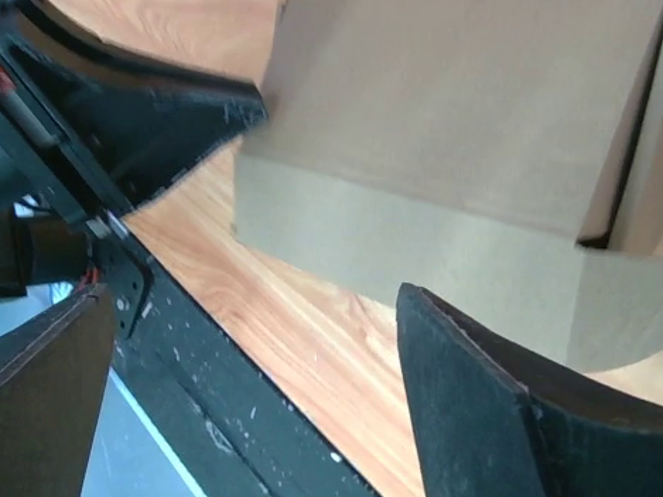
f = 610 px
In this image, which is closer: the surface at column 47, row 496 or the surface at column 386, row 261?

Weighing the surface at column 47, row 496 against the surface at column 386, row 261 for camera distance, the nearer is the surface at column 47, row 496.

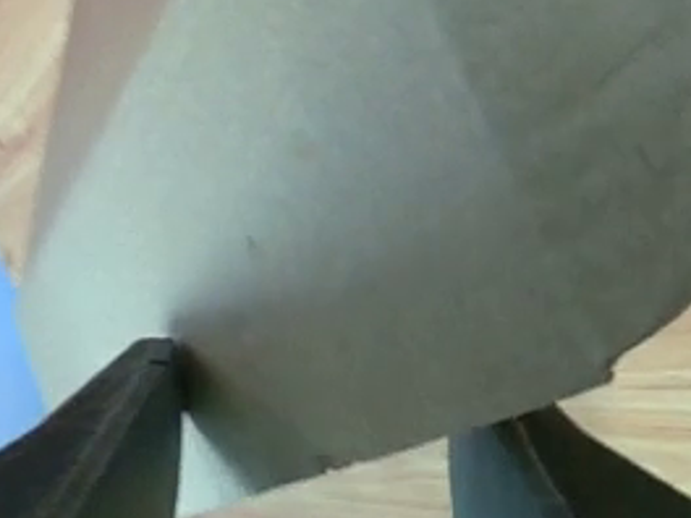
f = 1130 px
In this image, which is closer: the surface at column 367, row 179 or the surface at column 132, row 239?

Weighing the surface at column 367, row 179 against the surface at column 132, row 239 for camera distance, the nearer is the surface at column 367, row 179.

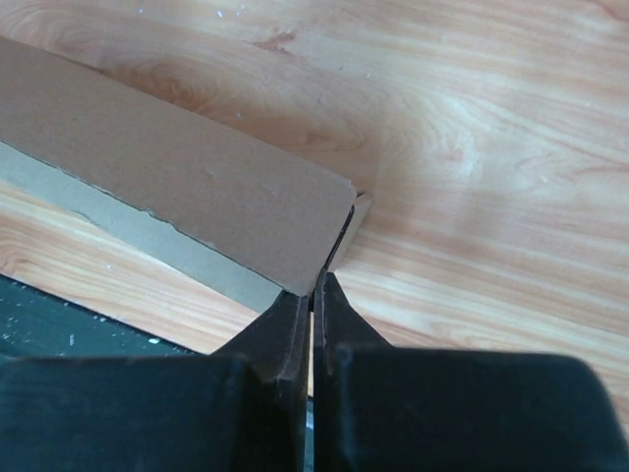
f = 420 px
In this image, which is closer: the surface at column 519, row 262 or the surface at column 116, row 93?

Weighing the surface at column 519, row 262 against the surface at column 116, row 93 for camera distance, the nearer is the surface at column 116, row 93.

